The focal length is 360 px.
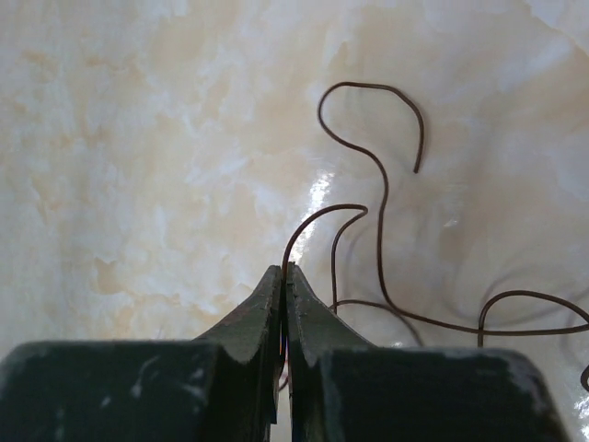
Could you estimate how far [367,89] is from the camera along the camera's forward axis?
0.550ft

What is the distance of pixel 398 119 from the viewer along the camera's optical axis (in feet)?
0.53

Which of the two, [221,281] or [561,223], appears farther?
[221,281]

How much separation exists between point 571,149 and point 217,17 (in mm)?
194

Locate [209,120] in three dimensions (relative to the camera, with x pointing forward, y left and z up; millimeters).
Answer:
(220, 52, 63)

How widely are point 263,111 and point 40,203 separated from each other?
0.26m

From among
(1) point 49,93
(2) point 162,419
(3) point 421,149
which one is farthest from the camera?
(1) point 49,93

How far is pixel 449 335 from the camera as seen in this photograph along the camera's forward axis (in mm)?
153

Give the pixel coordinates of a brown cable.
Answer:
[386,184]

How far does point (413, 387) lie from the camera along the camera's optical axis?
1.24 inches

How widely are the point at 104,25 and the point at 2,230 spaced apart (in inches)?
9.89

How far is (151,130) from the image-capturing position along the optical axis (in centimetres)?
24.8

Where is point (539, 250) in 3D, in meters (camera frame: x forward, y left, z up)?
(0.135, -0.093, -0.010)

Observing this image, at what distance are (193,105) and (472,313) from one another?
7.61 inches

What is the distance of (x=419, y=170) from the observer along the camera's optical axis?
157mm

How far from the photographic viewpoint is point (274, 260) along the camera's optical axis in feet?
0.65

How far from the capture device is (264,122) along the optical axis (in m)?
0.20

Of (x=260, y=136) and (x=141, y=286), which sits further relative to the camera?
(x=141, y=286)
